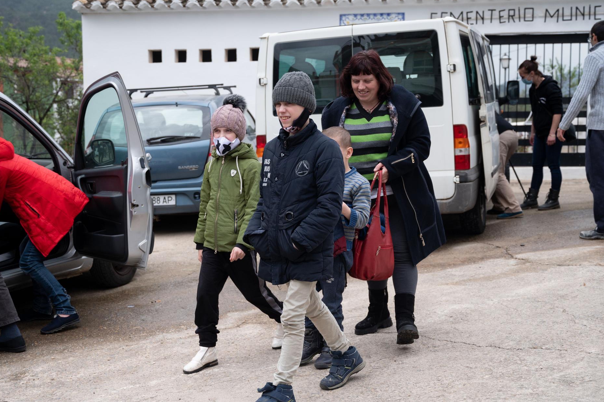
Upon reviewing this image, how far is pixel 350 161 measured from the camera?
3966 millimetres

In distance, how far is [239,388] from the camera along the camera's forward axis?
3517 mm

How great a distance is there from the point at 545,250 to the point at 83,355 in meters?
4.26

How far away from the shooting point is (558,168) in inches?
333

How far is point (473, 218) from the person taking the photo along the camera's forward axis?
23.5 ft

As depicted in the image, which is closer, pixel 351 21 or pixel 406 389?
pixel 406 389

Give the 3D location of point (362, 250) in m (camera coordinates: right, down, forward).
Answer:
(0.33, 0.27, 3.63)

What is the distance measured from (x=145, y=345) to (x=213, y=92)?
10142 mm

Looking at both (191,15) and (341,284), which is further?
(191,15)

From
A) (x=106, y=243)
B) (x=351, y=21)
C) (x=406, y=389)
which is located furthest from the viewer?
(x=351, y=21)

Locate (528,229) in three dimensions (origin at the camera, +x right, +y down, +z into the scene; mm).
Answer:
(2508, 318, 7408)

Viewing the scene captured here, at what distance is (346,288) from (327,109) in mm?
2087

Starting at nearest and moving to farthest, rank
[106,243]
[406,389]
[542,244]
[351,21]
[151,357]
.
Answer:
[406,389], [151,357], [106,243], [542,244], [351,21]

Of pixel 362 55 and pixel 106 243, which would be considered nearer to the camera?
pixel 362 55

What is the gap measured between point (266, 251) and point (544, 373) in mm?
1524

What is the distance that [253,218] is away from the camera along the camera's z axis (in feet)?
11.0

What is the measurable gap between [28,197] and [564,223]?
18.5 ft

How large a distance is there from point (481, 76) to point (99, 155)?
404cm

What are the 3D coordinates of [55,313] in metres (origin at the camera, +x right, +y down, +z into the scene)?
(-1.84, 0.83, 5.00)

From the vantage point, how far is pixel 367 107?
3.91 metres

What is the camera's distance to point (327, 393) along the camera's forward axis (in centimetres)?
334

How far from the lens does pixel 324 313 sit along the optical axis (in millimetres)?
3344

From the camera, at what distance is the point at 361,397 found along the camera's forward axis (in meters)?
3.25
